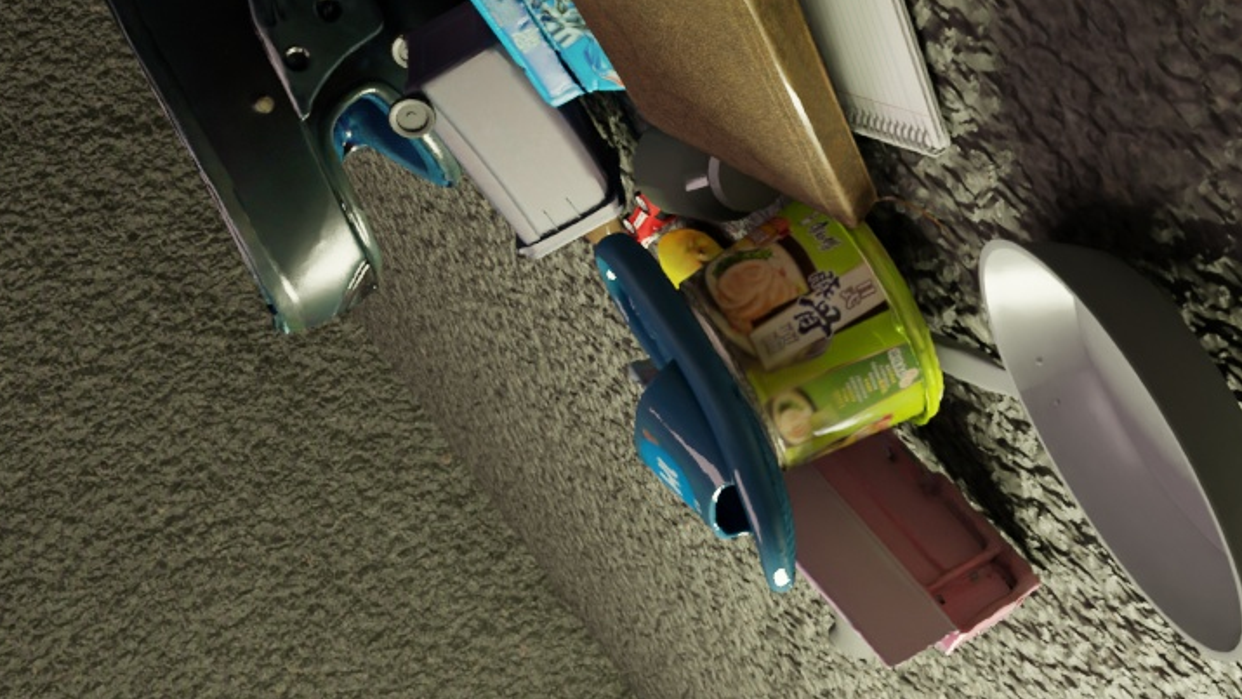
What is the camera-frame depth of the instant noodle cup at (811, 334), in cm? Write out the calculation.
Edges: (788, 203), (916, 426)
True span across the view ≈ 13.9 cm
Apparent span = √((916 − 788)² + (426 − 203)²) = 257 px
Focal length ≈ 1590 px
Depth = focal length × true span ÷ apparent span = 1590 × 13.9 ÷ 257 = 86.0 cm
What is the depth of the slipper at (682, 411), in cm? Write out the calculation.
Edges: (594, 244), (790, 588)
True span across the view ≈ 20.5 cm
Apparent span = √((790 − 594)² + (588 − 244)²) = 396 px
Depth = focal length × true span ÷ apparent span = 1590 × 20.5 ÷ 396 = 82.3 cm
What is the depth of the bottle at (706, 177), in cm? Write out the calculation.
Edges: (638, 137), (775, 205)
True span across the view ≈ 8.8 cm
Apparent span = √((775 − 638)² + (205 − 137)²) = 153 px
Depth = focal length × true span ÷ apparent span = 1590 × 8.8 ÷ 153 = 91.5 cm
